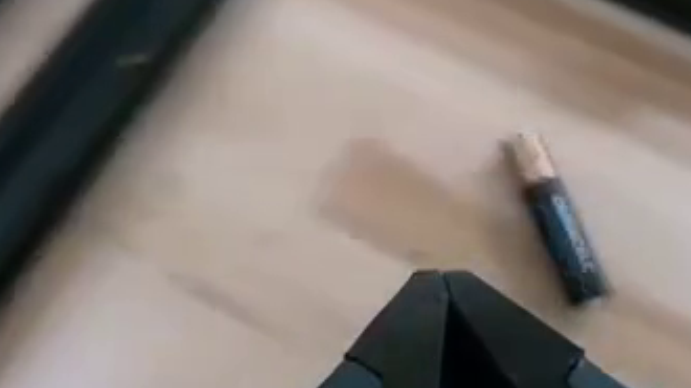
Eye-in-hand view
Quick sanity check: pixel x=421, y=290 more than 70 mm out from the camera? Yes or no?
yes

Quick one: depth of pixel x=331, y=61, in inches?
7.3 in

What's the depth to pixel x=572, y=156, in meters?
0.175 m

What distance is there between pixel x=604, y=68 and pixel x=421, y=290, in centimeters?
11.7 cm

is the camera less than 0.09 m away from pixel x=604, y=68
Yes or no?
no

